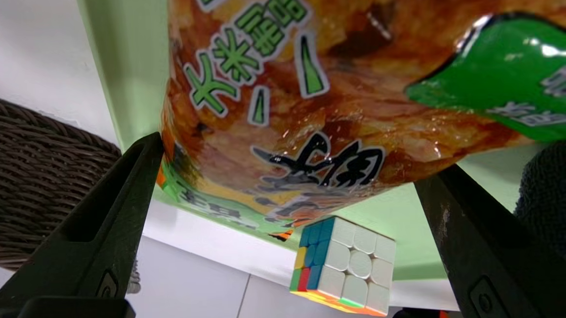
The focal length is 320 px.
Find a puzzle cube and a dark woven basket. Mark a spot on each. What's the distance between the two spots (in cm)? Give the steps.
Puzzle cube: pixel (345, 255), depth ≈ 22.7 cm
Dark woven basket: pixel (24, 163), depth ≈ 21.2 cm
Gap in the image plane ≈ 23.0 cm
Depth gap = 22.7 − 21.2 = 1.5 cm
Straight-line distance = √(gap in the image plane² + depth gap²) = √(23.0² + 1.5²) = 23.0 cm
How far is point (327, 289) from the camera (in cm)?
21.5
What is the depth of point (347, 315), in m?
0.746
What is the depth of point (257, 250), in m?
0.455
